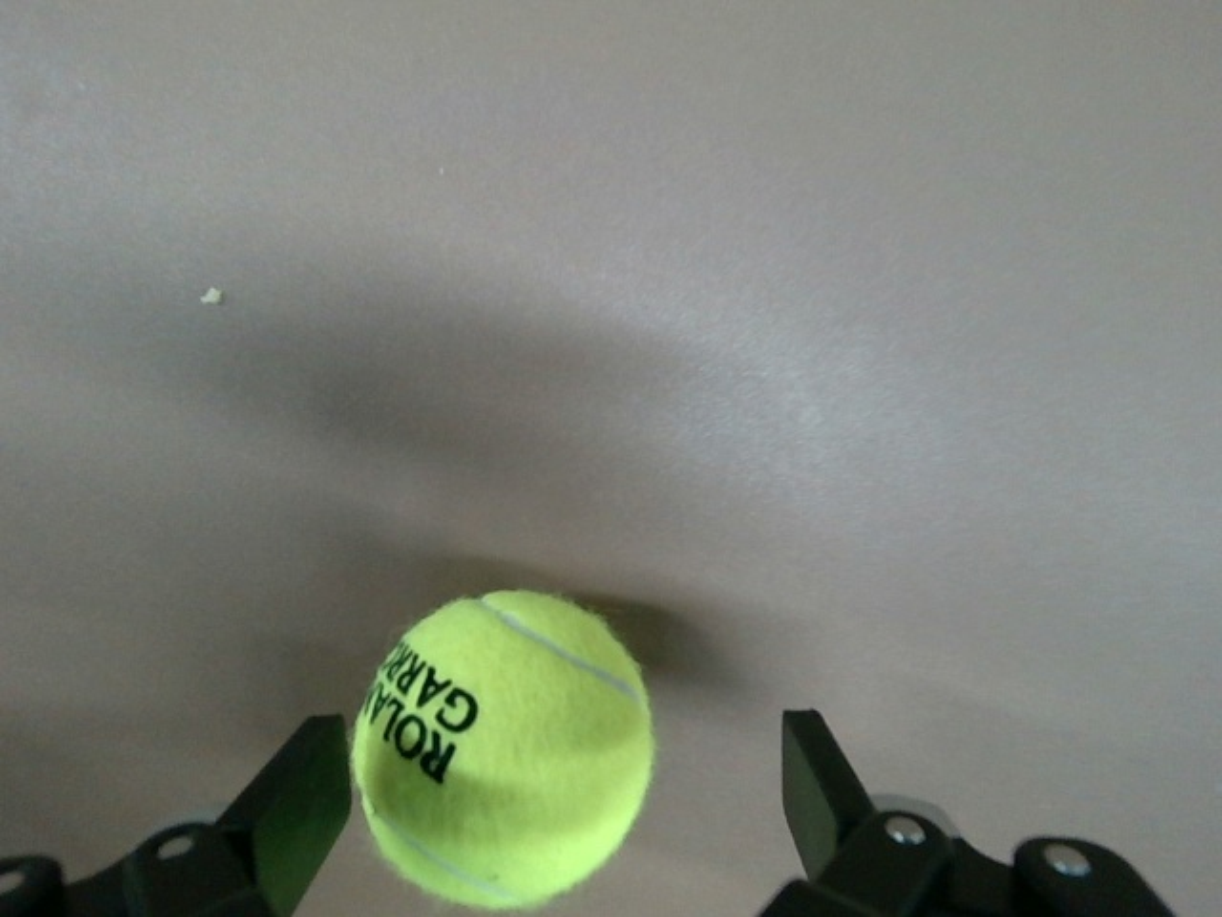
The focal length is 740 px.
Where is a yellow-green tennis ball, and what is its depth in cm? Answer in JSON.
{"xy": [503, 736], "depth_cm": 14.2}
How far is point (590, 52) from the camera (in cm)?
18.5
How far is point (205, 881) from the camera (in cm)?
9.7
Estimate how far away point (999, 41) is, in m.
0.19
